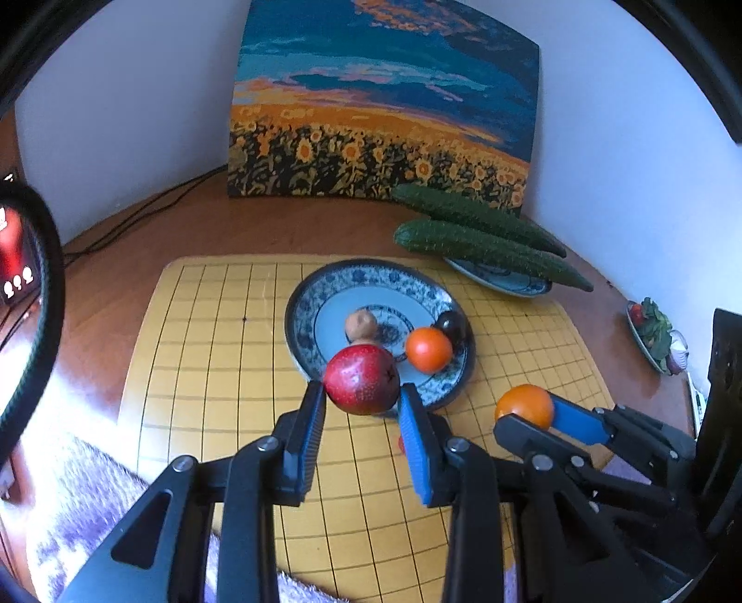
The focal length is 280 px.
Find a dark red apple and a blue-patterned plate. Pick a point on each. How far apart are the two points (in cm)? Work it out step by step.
Dark red apple: at (361, 377), depth ≈ 10.6 cm
Blue-patterned plate: at (400, 296), depth ≈ 24.9 cm
Gap across the image ≈ 5.4 cm
Depth gap = 24.9 - 10.6 = 14.3 cm
Straight-line distance = √(gap across the image² + depth gap²) = √(5.4² + 14.3²) = 15.3 cm
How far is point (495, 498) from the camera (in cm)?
5.4
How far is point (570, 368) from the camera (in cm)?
23.6
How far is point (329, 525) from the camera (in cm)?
12.7
